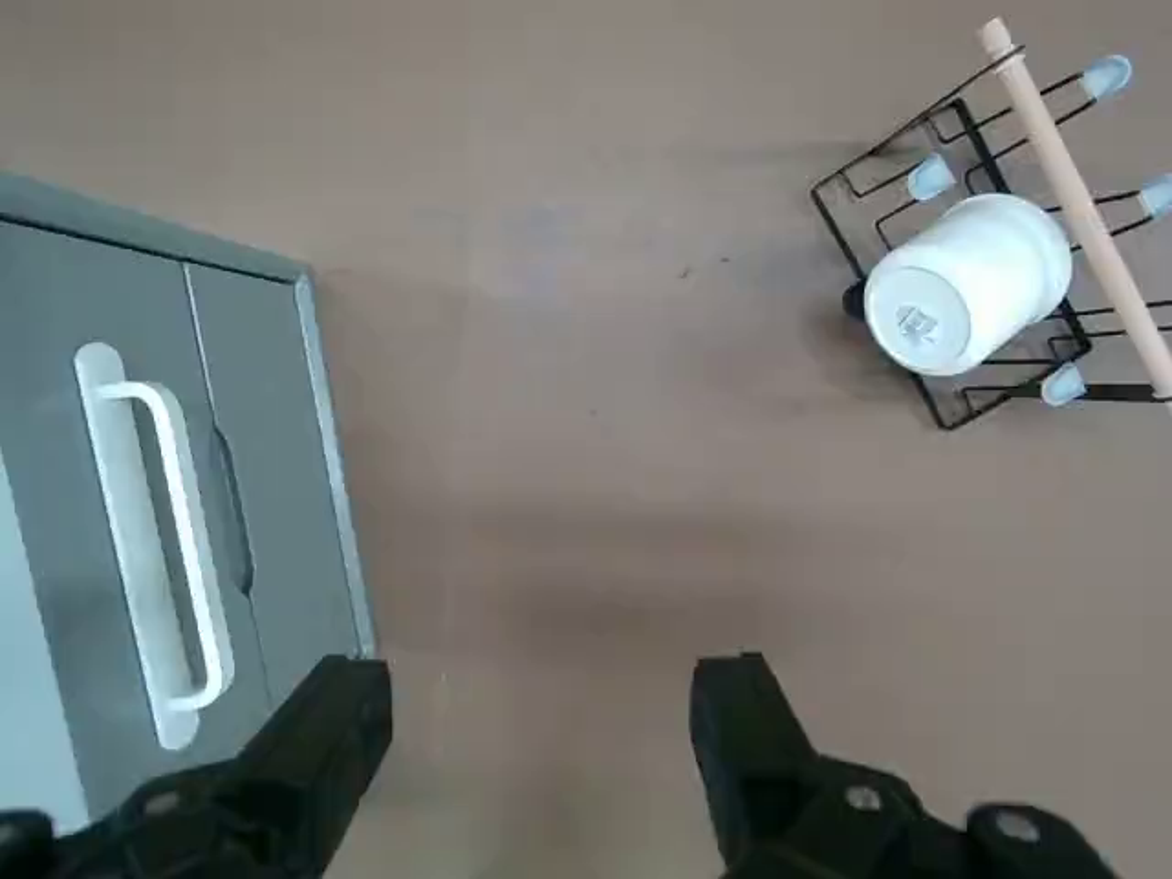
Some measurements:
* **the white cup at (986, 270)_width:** 8.2 cm
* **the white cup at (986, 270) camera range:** 40.9 cm
